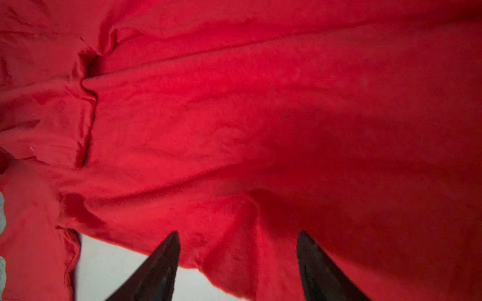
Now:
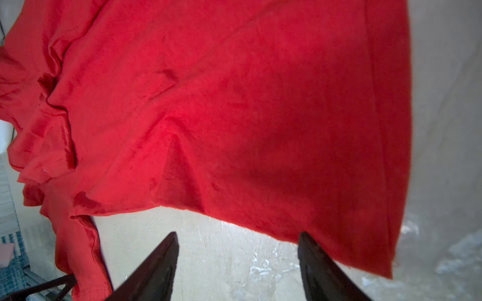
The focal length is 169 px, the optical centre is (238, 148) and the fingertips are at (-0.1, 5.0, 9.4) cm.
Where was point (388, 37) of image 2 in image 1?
out of view
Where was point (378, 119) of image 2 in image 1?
out of view
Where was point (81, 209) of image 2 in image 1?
[76, 223]
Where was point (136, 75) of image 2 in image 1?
[227, 125]
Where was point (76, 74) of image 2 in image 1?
[140, 77]
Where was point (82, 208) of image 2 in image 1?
[78, 222]
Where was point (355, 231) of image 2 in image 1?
out of view
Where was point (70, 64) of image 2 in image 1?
[133, 58]
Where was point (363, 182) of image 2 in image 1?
out of view
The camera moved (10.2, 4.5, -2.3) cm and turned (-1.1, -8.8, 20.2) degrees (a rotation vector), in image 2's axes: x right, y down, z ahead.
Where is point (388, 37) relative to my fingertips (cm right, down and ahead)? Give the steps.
Match in image 1: out of view, so can't triangulate
Estimated depth ≈ 8.2 cm
Right of the camera ≈ 7.3 cm
Down from the camera ≈ -5.1 cm
Offset = (right, down, depth) − fingertips = (7.3, -5.1, 8.2) − (-0.1, 5.0, 9.4) = (7.4, -10.1, -1.2) cm
Between the fingers? no
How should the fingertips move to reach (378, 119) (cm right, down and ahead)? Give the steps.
Match in image 1: out of view, so can't triangulate
Estimated depth ≈ 8.8 cm
Right of the camera = (x − centre x) × depth / focal length = (378 − 238) × 8.8 / 169 = 7.3 cm
Down from the camera = (y − centre y) × depth / focal length = (119 − 148) × 8.8 / 169 = -1.5 cm
Offset = (right, down, depth) − fingertips = (7.3, -1.5, 8.8) − (-0.1, 5.0, 9.4) = (7.4, -6.5, -0.6) cm
Between the fingers? no
